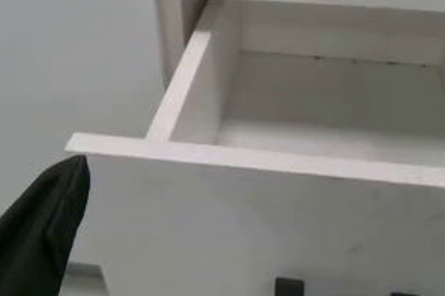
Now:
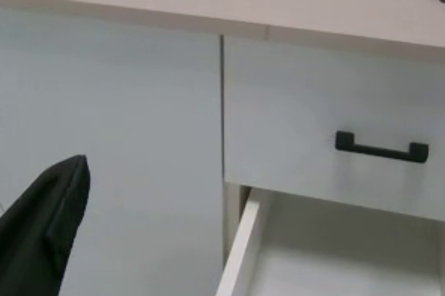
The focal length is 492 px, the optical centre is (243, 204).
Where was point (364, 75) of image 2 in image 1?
out of view
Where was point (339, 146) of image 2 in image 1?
out of view
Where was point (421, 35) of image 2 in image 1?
out of view
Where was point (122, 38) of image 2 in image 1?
out of view
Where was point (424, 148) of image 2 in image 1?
out of view
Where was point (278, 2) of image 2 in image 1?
out of view
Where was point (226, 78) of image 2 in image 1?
out of view
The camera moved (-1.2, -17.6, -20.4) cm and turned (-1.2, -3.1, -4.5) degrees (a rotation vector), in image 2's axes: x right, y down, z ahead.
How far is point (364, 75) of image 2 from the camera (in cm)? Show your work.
Match in image 1: out of view, so can't triangulate
Depth by eye ≈ 50.3 cm
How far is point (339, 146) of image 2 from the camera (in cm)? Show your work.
Match in image 1: out of view, so can't triangulate
Depth by eye ≈ 55.0 cm
